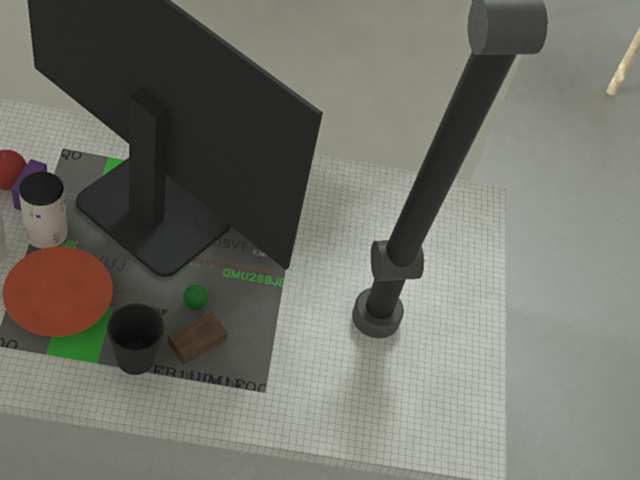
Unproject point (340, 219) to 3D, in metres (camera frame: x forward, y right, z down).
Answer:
(1.777, 0.035, -0.035)

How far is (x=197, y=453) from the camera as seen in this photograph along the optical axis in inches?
89.82

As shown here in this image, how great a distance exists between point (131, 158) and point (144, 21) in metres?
0.264

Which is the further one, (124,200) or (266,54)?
(266,54)

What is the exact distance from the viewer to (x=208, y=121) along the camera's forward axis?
1.445m

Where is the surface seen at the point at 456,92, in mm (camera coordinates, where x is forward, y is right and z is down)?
(1190, 155, -168)

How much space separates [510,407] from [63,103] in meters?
1.229

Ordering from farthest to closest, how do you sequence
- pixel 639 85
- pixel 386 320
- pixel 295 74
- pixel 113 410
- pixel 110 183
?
1. pixel 639 85
2. pixel 295 74
3. pixel 110 183
4. pixel 386 320
5. pixel 113 410

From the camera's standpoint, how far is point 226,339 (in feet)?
5.265

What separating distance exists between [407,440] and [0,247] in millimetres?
684

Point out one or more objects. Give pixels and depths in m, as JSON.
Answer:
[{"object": "block", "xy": [197, 338], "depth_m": 1.575}, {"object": "cup", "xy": [135, 335], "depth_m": 1.567}]

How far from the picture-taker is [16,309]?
1.573 meters

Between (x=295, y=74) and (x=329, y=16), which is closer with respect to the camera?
(x=329, y=16)

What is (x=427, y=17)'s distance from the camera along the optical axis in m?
1.929

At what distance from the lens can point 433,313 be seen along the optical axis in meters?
1.693

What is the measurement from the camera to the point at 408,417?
157.7 centimetres

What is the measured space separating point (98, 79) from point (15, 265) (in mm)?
314

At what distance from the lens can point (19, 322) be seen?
1558 mm
